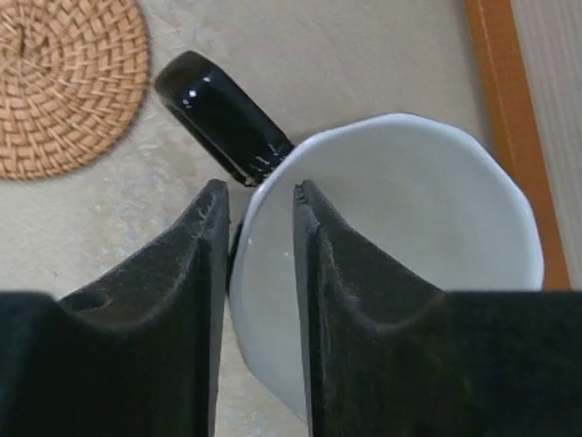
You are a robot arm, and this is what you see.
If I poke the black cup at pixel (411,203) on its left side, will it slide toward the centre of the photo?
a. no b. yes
a
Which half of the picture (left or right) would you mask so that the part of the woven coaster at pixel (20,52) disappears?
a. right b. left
b
